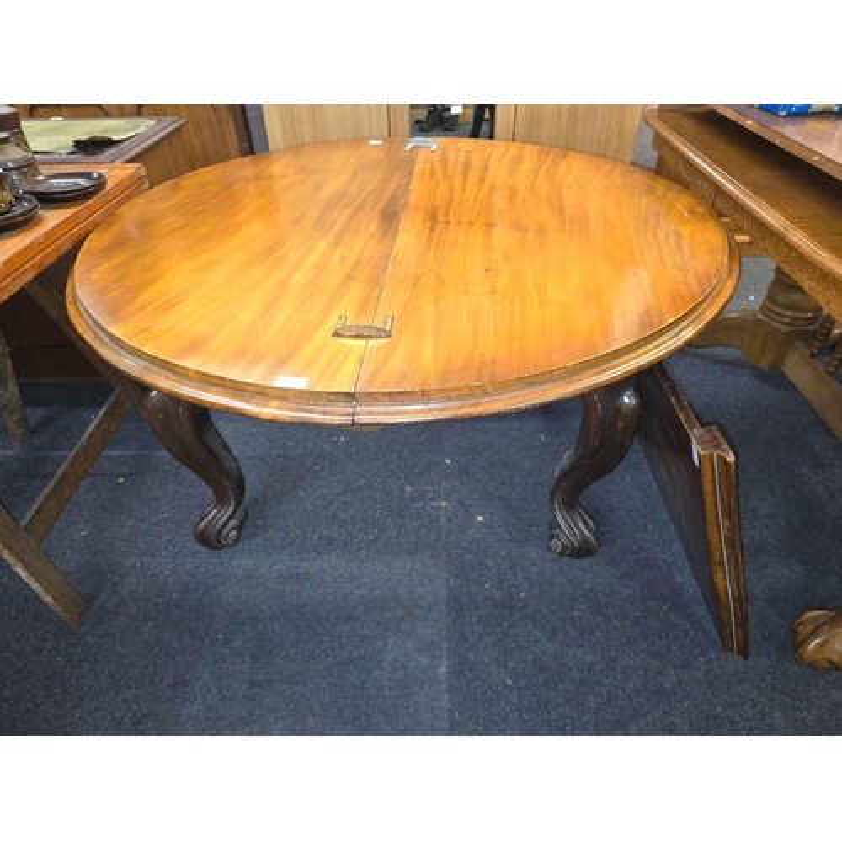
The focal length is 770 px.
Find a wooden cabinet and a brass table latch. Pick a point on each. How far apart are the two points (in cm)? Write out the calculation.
Wooden cabinet: at (573, 127), depth: about 274.1 cm
Brass table latch: at (364, 329), depth: about 130.2 cm
Difference across the image: about 110.0 cm
Depth difference = 274.1 - 130.2 = 143.9 cm
Total distance = sqrt(difference across the image^2 + depth difference^2) = sqrt(110.0^2 + 143.9^2) = 181.1 cm
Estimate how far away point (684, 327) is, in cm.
133.7
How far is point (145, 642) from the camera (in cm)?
182.3
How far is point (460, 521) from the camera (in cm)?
208.6
